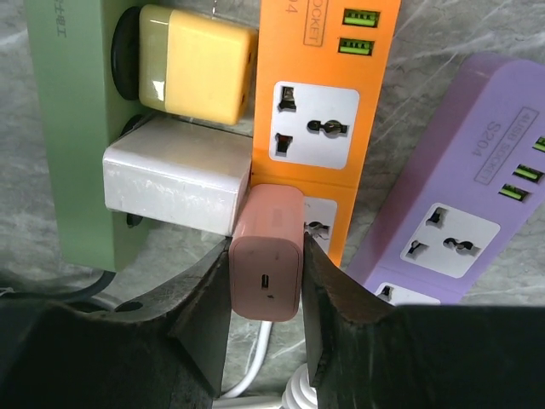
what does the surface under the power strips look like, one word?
Marble

Between the pink plug @ [266, 251] and point [346, 20], what's the distance, in centimeters?
8.7

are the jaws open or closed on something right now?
The gripper is closed around a pink charger.

Give me the depth of point [421, 54]. (Unit: centimeters)
14.8

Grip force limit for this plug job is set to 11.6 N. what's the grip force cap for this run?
11.6 N

What depth would a depth sensor at the camera report for the pink plug @ [266, 251], in centimeters?
12.2

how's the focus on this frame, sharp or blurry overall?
Mostly sharp

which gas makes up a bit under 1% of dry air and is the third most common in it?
Argon

